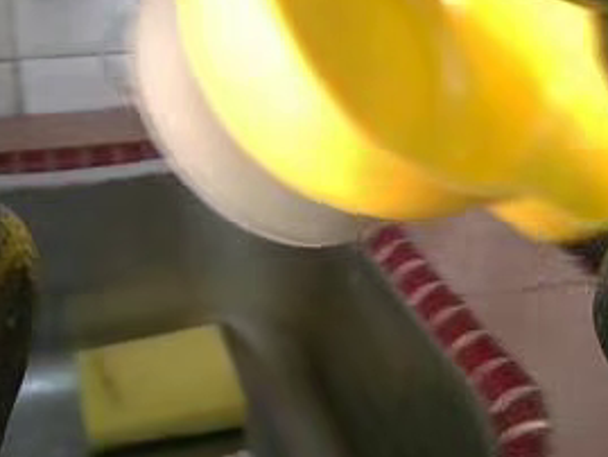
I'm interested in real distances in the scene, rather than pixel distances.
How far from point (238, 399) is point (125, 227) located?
4.80 inches

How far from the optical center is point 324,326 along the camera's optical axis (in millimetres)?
525

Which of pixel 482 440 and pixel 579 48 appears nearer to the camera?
pixel 579 48

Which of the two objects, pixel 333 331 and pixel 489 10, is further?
pixel 333 331

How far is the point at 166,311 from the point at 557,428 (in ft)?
0.996

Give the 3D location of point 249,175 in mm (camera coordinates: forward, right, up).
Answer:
(212, -13, 13)

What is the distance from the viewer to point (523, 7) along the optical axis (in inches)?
9.78

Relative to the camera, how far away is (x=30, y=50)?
0.571m

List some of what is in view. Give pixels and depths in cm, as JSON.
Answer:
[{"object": "sponge", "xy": [157, 385], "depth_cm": 53.9}]

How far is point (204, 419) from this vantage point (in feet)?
1.759

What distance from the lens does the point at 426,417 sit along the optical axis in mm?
404

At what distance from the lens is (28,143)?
0.542 metres

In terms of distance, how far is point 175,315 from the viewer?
575mm

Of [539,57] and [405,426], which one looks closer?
[539,57]

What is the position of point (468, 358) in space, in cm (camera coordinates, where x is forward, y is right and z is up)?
(37.1, 6.6, -5.2)

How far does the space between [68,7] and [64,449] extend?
0.273 metres

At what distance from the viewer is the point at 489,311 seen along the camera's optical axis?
1.290 ft

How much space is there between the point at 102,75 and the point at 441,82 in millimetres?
388
